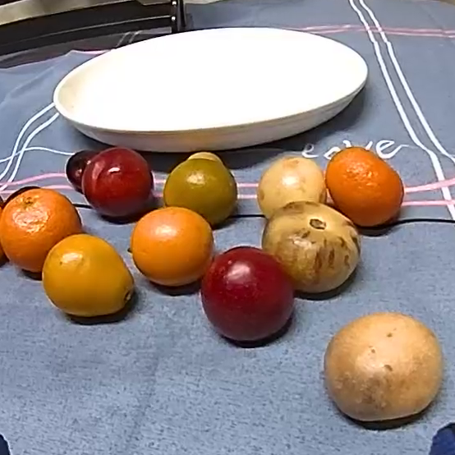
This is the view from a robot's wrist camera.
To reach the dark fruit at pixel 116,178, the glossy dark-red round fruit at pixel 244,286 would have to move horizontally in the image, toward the left.
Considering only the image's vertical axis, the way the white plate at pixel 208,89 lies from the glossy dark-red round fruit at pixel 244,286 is up.
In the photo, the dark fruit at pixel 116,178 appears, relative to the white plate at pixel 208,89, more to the left.
